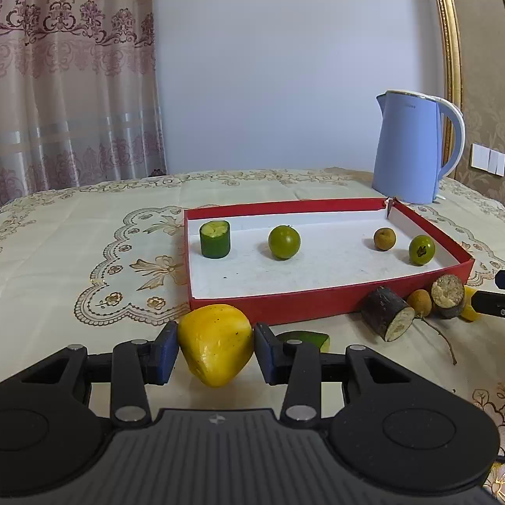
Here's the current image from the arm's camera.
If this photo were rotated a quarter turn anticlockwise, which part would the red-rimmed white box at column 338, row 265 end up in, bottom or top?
top
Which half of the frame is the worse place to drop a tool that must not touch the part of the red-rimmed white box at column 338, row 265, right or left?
right
